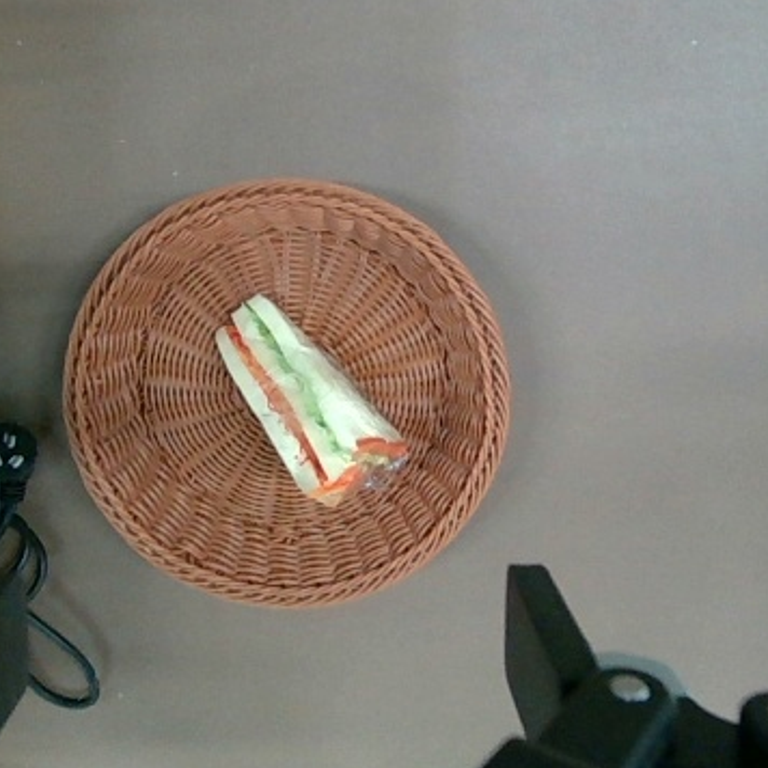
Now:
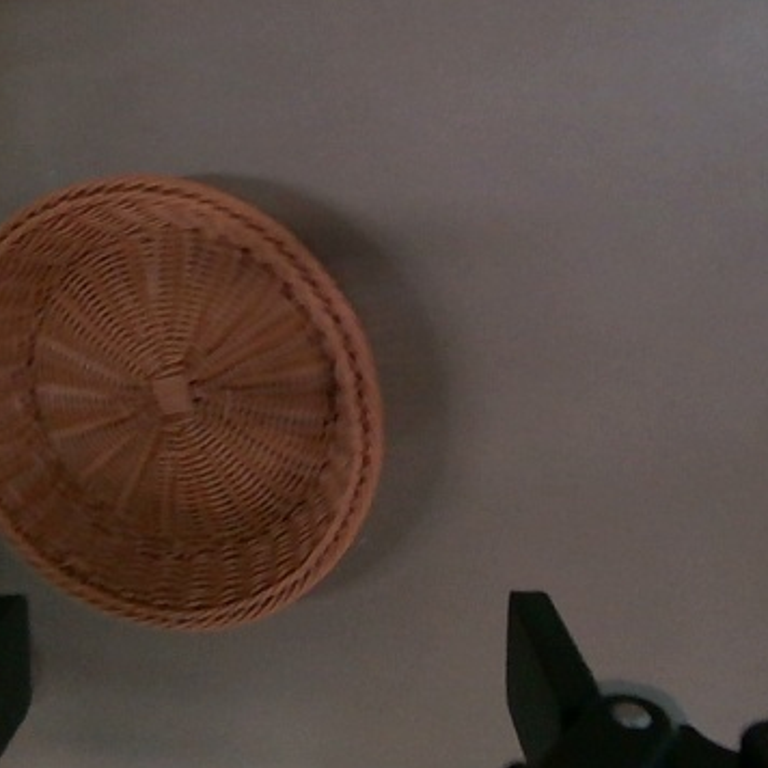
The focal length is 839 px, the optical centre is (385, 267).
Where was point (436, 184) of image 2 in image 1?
[545, 200]
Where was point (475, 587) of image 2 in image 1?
[552, 555]
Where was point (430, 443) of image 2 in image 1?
[522, 427]
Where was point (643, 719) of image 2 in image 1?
on the gripper
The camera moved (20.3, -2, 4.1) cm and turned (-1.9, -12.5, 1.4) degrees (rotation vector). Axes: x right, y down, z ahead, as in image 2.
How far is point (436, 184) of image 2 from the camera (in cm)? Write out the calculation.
Match in image 1: (545, 200)
Lens distortion: small
With the camera's turn undone = (545, 200) rotated by (1.9, 12.5, -1.4) degrees = (745, 160)
Disparity in x = 745 - 436 = 309 px
Pixels from centre = 745 - 385 = 360 px
Depth = (focal length × move right - pixels from centre × move ahead) / disparity = (839 × 20.3 - 360 × 4.1) / 309 = (17031.7 - 1476) / 309 = 15555.7 / 309 = 50.3 cm
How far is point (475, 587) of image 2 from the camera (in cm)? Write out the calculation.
Match in image 1: (552, 555)
Lens distortion: small
With the camera's turn undone = (552, 555) rotated by (1.9, 12.5, -1.4) degrees = (759, 537)
Disparity in x = 759 - 475 = 284 px
Pixels from centre = 759 - 385 = 374 px
Depth = (focal length × move right - pixels from centre × move ahead) / disparity = (839 × 20.3 - 374 × 4.1) / 284 = (17031.7 - 1533.4) / 284 = 15498.3 / 284 = 54.6 cm
